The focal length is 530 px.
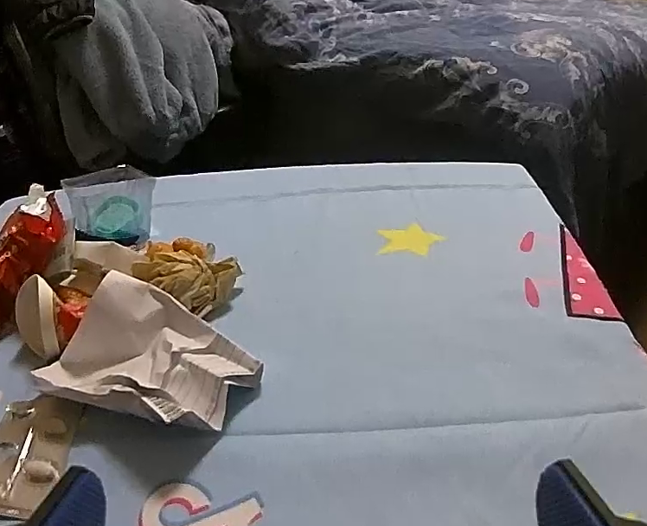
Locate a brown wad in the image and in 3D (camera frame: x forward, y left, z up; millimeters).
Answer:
(188, 273), at (310, 80, -6)

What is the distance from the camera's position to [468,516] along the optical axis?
0.195m

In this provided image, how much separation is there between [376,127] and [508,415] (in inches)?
25.14

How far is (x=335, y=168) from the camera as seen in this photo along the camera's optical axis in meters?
0.508

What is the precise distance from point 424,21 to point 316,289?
2.364 feet

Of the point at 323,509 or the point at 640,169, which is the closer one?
the point at 323,509

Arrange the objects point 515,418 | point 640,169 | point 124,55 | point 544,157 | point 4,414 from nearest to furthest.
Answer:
point 515,418 < point 4,414 < point 544,157 < point 124,55 < point 640,169

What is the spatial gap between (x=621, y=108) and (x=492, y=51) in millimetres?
266

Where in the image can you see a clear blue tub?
(111,204)

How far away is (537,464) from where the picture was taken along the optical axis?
0.699 ft

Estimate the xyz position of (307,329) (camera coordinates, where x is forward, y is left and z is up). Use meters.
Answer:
(0.307, 0.009, -0.038)

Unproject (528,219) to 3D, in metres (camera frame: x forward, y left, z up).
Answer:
(0.401, -0.163, 0.037)

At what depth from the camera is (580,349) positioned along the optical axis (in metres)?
0.272

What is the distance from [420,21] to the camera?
2.868 ft

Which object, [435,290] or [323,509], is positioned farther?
[435,290]

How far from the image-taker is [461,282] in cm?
33.5

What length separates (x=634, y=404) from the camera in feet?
0.767

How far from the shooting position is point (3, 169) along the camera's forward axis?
5.197ft

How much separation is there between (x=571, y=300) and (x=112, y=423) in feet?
0.915
